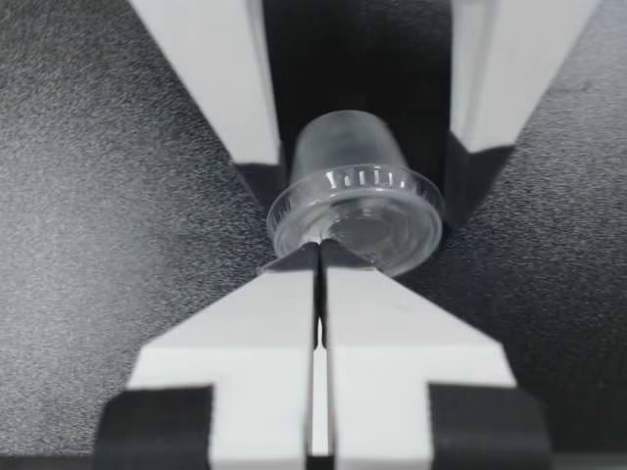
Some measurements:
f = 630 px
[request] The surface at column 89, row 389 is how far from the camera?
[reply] Approx. 17.6 cm
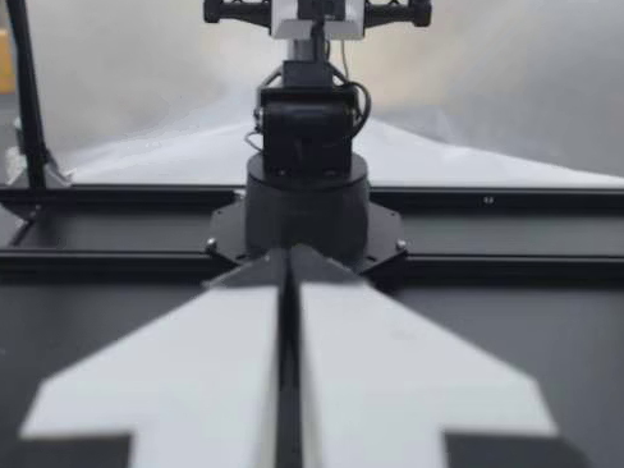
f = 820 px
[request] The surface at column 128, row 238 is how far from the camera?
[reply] Approx. 81.1 cm
